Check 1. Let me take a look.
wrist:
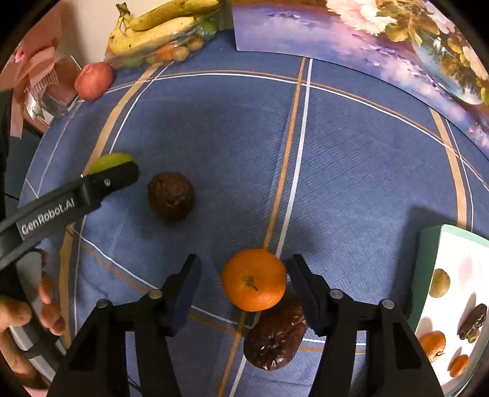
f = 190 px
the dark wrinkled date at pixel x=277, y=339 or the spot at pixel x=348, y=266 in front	dark wrinkled date at pixel x=277, y=339
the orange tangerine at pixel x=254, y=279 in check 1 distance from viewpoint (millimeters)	95
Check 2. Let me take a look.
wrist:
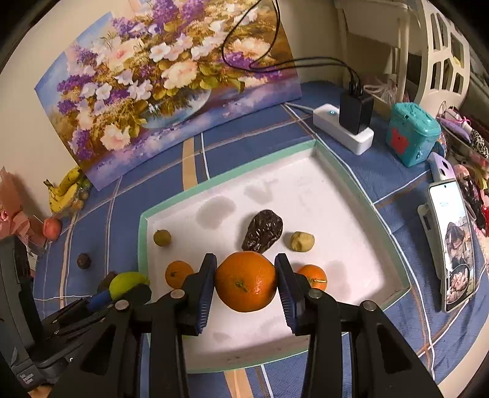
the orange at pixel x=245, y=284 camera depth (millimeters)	96
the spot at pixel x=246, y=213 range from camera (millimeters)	248
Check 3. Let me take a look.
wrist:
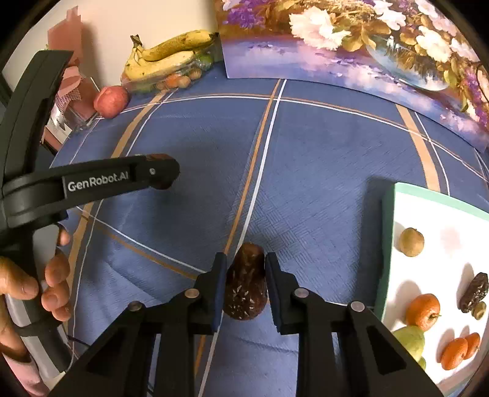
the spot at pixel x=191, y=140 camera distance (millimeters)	211
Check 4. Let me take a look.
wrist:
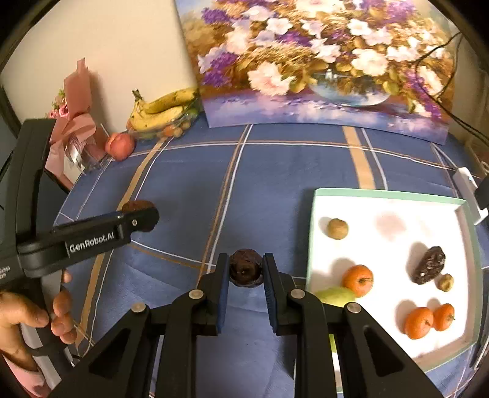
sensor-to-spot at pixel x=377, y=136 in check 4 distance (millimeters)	280
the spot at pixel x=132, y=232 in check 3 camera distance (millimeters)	178
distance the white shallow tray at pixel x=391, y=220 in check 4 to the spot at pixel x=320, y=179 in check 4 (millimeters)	122
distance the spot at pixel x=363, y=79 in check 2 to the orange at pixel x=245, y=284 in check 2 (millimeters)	574
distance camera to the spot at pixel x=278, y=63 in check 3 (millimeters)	222
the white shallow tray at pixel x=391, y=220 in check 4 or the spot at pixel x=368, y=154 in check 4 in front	white shallow tray at pixel x=391, y=220 in check 4
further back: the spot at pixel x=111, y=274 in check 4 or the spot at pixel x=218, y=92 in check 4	spot at pixel x=218, y=92 in check 4
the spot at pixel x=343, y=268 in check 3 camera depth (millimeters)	131
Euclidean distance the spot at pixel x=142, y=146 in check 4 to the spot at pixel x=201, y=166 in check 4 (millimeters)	252
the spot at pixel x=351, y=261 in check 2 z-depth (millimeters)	181
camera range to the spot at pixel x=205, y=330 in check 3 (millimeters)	65
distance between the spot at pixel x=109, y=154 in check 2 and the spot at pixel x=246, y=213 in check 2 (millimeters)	377
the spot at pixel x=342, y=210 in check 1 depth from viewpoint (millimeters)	122
